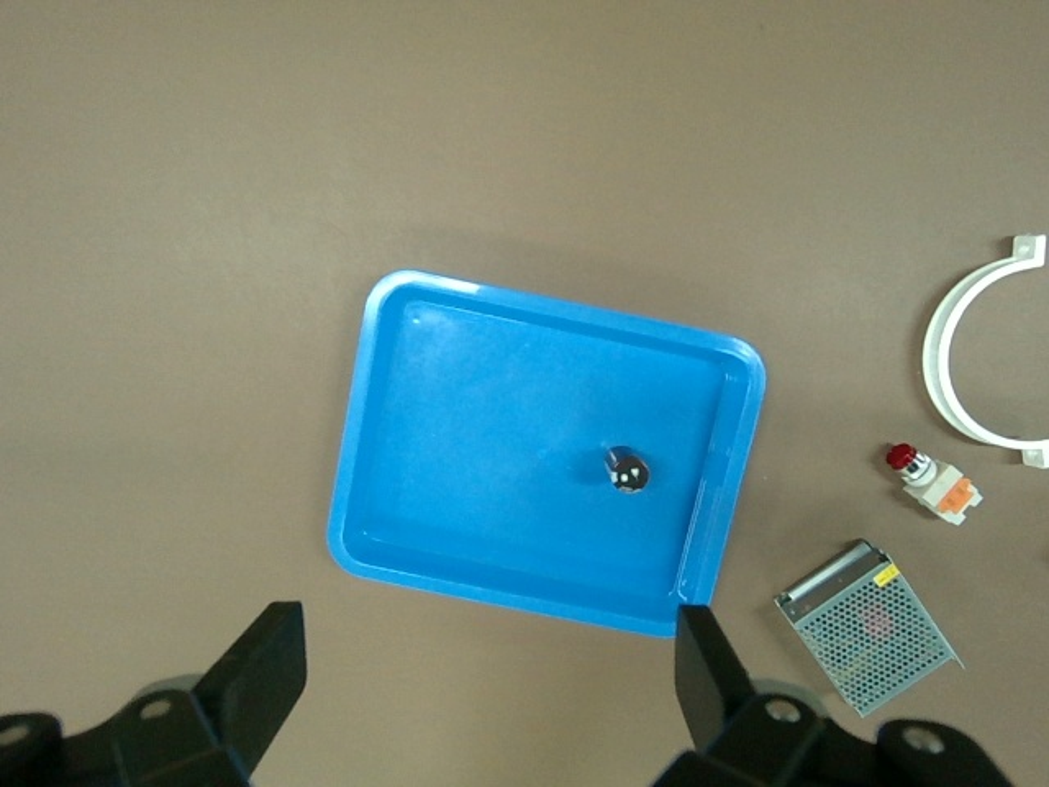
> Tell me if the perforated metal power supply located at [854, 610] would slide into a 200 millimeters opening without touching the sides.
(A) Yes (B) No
A
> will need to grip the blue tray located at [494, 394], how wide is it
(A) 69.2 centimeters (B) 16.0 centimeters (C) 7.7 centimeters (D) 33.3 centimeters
D
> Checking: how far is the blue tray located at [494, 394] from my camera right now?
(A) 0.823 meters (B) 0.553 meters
B
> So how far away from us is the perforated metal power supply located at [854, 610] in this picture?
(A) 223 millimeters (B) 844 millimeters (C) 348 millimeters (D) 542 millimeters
D
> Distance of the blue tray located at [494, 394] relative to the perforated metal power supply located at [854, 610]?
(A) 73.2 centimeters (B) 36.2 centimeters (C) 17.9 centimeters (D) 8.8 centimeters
B
